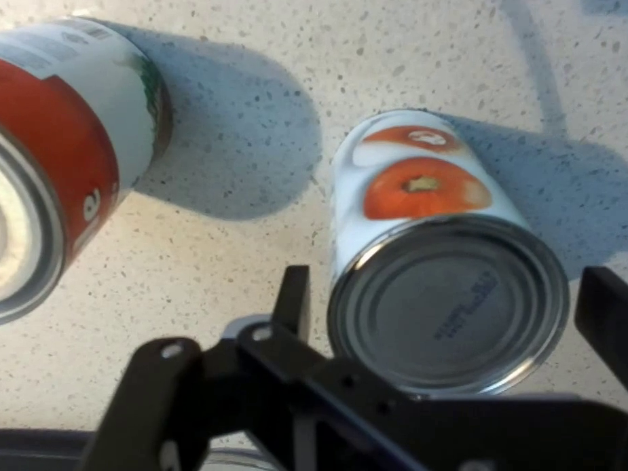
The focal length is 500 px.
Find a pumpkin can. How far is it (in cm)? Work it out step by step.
Position in the image: (448, 317)
Edges: (332, 251), (555, 257)
Span in pixels = sqrt((555 - 332)^2 + (257 - 251)^2) = 223 px
True span ≈ 6.8 cm
Distance = focal length * true span / span in pixels = 500 * 6.8 / 223 = 15.2 cm
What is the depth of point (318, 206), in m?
0.26
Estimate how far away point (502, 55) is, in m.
0.23
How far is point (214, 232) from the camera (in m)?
0.26
